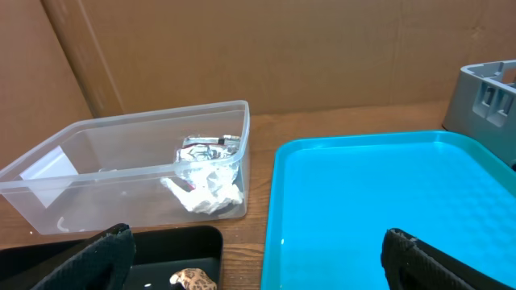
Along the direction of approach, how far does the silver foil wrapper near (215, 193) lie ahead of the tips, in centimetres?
The silver foil wrapper near (215, 193) is 18.1 centimetres ahead.

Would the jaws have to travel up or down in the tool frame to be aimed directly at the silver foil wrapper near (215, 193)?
To aim directly at the silver foil wrapper near (215, 193), the end effector must shift, in its own frame, down.

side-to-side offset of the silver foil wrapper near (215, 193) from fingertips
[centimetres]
It's 5.0 centimetres left.

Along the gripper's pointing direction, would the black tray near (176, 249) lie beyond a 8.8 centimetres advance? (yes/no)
yes

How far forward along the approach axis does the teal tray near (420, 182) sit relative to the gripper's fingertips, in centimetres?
That'd be 21.8 centimetres.

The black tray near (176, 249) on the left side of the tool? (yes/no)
yes

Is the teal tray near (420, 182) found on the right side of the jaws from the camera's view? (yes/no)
yes

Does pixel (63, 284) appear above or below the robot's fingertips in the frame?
In the frame, pixel (63, 284) is below the robot's fingertips.

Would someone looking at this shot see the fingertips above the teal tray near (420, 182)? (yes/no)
No.

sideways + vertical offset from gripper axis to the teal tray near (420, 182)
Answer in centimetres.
To center the teal tray near (420, 182) on the tool axis, the gripper moves 21.4 centimetres right and 12.3 centimetres down.

